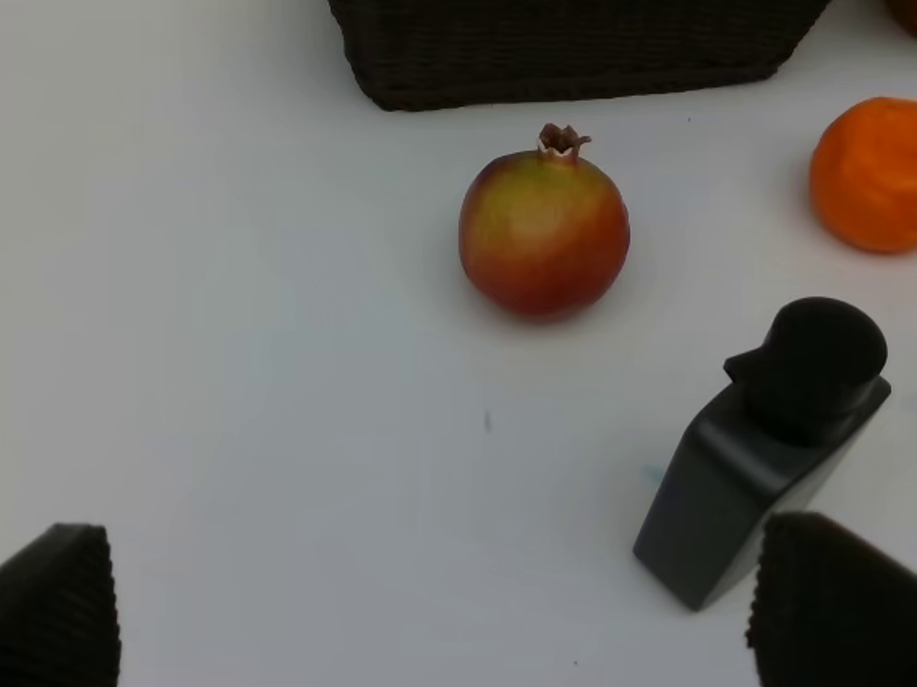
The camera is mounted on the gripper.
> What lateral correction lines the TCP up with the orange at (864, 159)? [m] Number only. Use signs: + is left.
-0.211
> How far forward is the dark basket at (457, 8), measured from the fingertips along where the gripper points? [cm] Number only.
38.5
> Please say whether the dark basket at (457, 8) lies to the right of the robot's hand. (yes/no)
Yes.
